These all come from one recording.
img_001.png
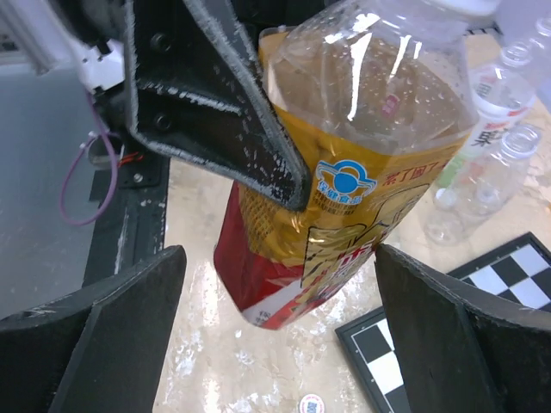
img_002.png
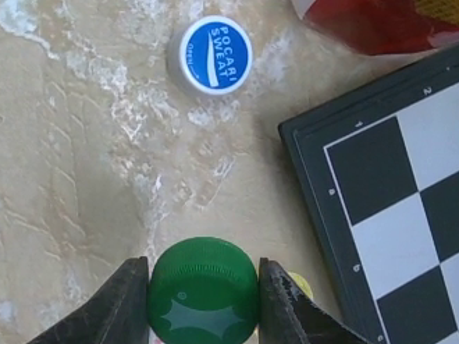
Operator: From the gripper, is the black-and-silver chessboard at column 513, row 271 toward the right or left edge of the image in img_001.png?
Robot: Right
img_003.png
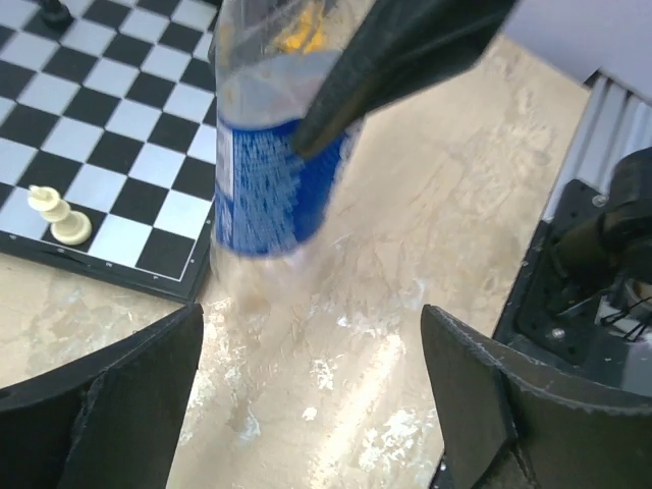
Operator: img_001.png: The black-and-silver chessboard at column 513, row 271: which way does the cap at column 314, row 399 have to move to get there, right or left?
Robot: Right
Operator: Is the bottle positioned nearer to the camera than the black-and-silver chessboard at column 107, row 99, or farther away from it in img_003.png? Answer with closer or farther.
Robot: Closer
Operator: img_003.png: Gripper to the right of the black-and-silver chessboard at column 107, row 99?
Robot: Yes
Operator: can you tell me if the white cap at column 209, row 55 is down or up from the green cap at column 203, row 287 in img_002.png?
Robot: Up
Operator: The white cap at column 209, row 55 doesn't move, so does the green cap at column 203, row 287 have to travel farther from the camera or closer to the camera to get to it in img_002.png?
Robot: Farther
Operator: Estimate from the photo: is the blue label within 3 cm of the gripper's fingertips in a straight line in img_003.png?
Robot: No
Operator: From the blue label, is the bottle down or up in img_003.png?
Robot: Up
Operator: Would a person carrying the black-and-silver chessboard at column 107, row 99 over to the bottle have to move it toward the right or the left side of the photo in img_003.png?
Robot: Right
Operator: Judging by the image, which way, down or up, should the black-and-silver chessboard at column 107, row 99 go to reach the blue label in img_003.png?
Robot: Down
